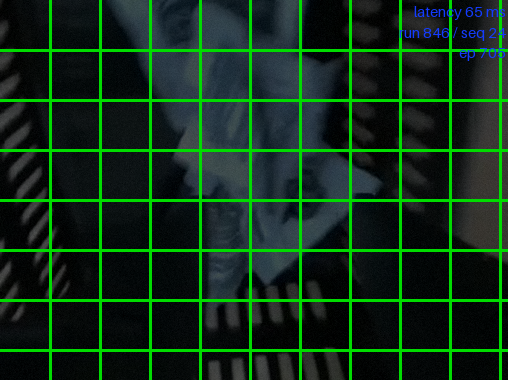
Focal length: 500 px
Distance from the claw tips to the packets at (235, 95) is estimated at 3 cm.
